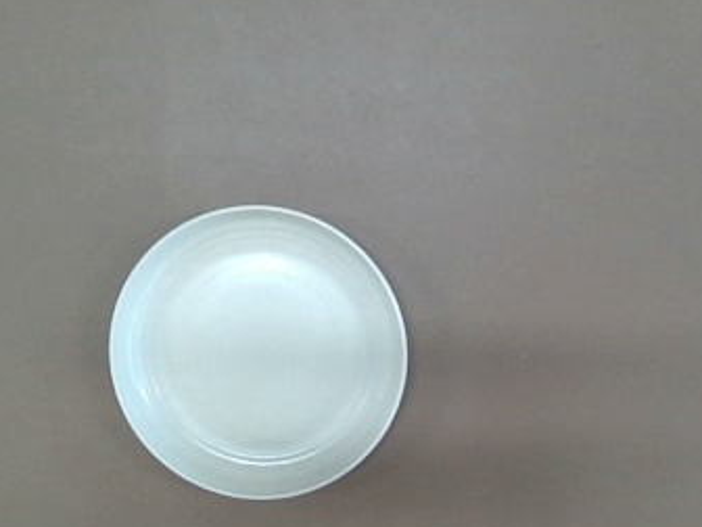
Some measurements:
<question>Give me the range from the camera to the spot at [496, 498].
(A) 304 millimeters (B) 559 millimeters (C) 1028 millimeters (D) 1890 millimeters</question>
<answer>(B) 559 millimeters</answer>
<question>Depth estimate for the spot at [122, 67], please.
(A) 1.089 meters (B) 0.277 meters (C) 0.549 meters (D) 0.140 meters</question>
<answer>(C) 0.549 meters</answer>
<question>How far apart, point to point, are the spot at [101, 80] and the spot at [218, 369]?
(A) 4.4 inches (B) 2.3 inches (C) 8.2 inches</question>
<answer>(C) 8.2 inches</answer>
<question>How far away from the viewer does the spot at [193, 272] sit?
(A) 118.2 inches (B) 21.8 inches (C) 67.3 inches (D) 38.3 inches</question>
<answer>(B) 21.8 inches</answer>
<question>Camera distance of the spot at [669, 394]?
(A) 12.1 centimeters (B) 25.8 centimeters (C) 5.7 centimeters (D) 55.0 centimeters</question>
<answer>(D) 55.0 centimeters</answer>
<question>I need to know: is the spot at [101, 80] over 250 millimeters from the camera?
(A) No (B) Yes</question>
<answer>(B) Yes</answer>
